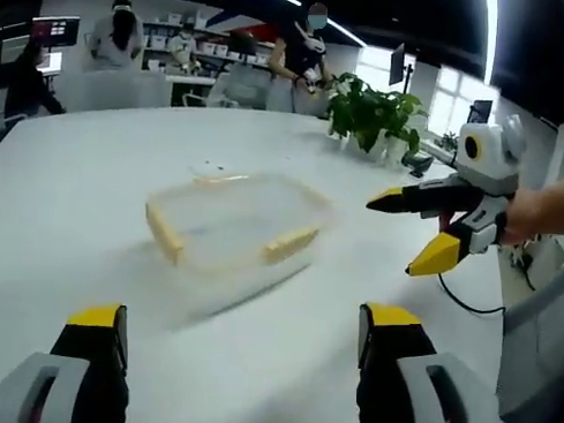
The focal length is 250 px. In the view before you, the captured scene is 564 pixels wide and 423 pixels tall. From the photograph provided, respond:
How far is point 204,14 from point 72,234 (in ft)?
16.311

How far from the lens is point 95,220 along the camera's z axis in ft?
0.759

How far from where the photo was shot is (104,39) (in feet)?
4.452

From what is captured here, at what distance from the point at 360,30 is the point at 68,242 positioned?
553.3cm

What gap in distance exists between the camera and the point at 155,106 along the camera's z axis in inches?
33.10

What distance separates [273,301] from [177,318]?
8.9 cm

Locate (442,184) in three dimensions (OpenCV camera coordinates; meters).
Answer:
(0.200, -0.028, 0.255)

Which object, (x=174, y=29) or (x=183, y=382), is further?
(x=174, y=29)

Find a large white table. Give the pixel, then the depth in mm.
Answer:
[66, 213], 221 mm

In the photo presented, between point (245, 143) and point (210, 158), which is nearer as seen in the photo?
point (210, 158)

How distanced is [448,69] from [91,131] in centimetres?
575.4

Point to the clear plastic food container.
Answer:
(237,223)

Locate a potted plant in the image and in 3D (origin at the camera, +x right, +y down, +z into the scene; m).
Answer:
(371, 115), at (0.292, -0.294, 0.695)

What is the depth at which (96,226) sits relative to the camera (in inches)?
8.88

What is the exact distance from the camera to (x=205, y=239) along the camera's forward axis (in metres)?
0.255

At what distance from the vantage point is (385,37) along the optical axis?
3769mm

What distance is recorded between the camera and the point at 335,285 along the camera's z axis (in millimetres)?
253

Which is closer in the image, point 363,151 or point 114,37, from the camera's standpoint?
point 363,151

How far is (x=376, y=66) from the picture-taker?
14.450ft

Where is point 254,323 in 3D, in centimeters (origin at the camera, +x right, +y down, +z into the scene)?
(-2.1, 9.6, 19.2)
